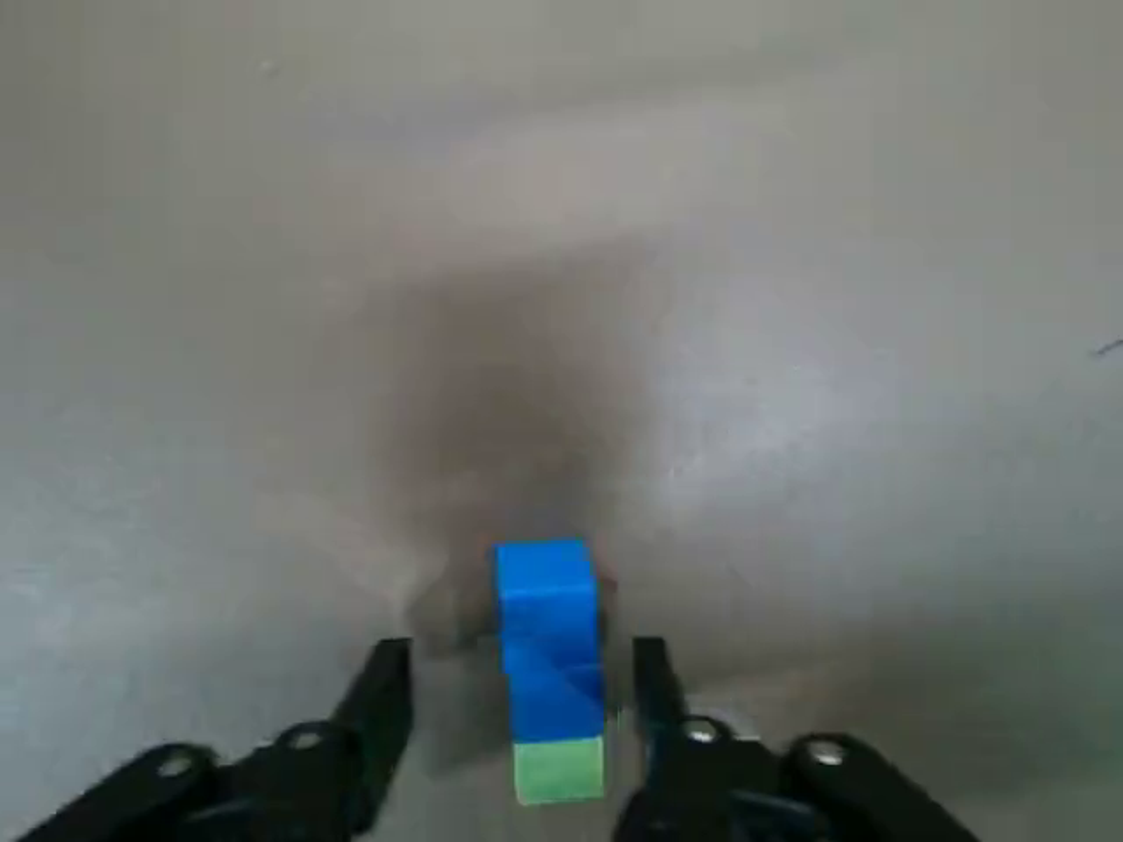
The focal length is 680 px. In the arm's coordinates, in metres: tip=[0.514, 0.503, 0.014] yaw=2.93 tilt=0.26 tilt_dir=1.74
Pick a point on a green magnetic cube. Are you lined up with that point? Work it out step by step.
Green magnetic cube: pixel (564, 770)
Going straight down, the gripper lands at: (526, 661)
Error right in the image ≈ 0.007 m
Error up in the image ≈ -0.013 m
Image right, in the arm's axes = (cos(yaw), sin(yaw)) = (cos(2.93), sin(2.93)) = (-0.978, 0.210)
Image up, in the arm's axes = (-sin(yaw), cos(yaw)) = (-0.210, -0.978)
Move = error right * image right + error up * image up = 0.007 * (-0.978, 0.210) + (-0.013) * (-0.210, -0.978) = (-0.004, 0.014) m
New position = tip + move = (0.514, 0.503) + (-0.004, 0.014) = (0.510, 0.517) m
Distance to move = sqrt((-0.004)^2 + 0.014^2) = 0.015 m
Lined up (within 0.02 m)? 0.015 < 0.02, so yes
